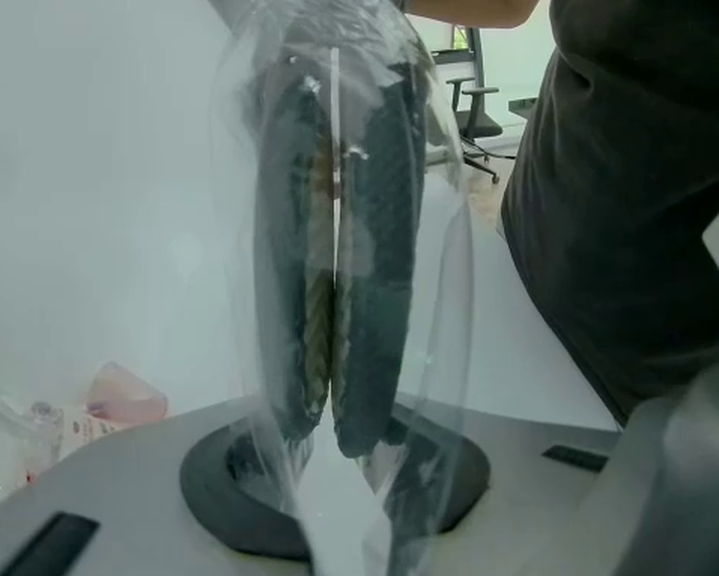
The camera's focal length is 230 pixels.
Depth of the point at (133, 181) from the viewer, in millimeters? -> 295 mm
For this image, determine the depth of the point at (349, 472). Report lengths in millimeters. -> 183 mm
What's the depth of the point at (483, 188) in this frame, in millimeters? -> 1591 mm
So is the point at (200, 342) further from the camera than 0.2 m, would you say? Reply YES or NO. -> YES
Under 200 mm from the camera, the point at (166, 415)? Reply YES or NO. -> NO
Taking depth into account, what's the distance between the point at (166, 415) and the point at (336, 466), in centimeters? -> 27.3 cm
